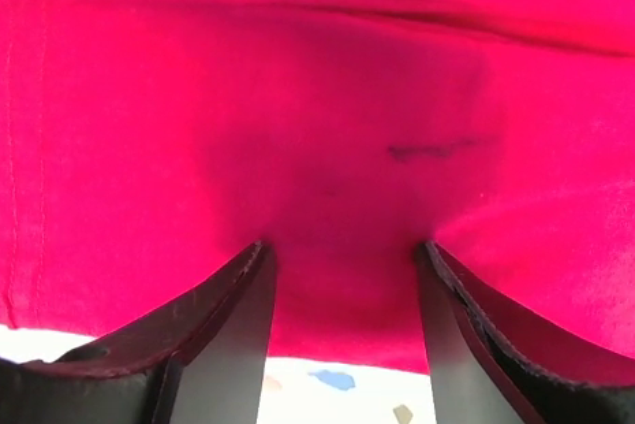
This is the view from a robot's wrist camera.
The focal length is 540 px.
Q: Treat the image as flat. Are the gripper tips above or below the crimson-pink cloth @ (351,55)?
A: below
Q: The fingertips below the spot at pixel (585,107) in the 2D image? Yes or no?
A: yes
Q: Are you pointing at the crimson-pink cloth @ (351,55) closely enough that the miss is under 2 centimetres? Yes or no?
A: no
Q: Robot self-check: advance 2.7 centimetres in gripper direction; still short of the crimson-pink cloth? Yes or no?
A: no
